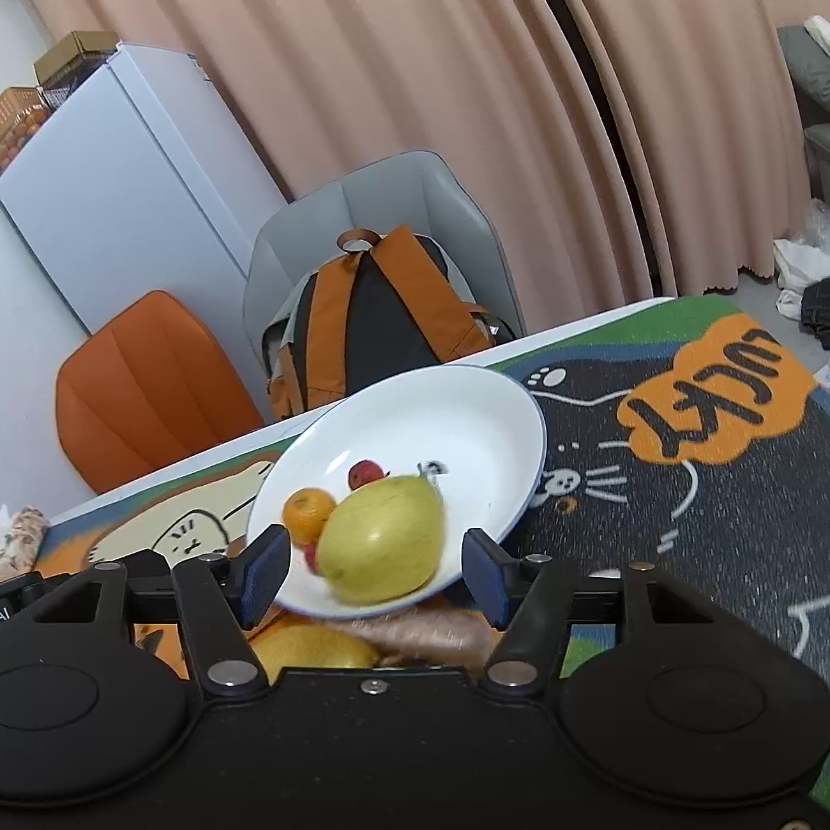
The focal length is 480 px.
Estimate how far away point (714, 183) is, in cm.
110.5
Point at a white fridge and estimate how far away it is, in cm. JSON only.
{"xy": [142, 188], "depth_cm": 89.0}
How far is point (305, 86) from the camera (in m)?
1.13
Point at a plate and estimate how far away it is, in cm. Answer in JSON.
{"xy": [468, 419], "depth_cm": 33.0}
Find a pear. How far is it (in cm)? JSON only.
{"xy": [379, 546], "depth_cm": 22.8}
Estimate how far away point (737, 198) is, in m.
1.12
